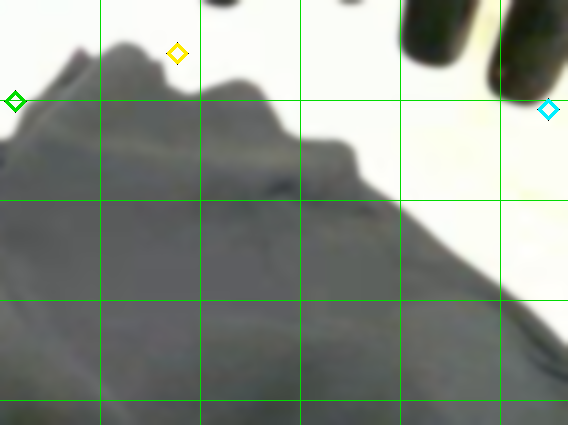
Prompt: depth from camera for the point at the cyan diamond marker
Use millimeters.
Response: 664 mm.

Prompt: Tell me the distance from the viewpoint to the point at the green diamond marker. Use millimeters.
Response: 462 mm.

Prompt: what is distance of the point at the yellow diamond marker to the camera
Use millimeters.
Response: 650 mm.

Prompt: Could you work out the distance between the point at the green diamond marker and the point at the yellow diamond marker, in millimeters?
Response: 211 mm.

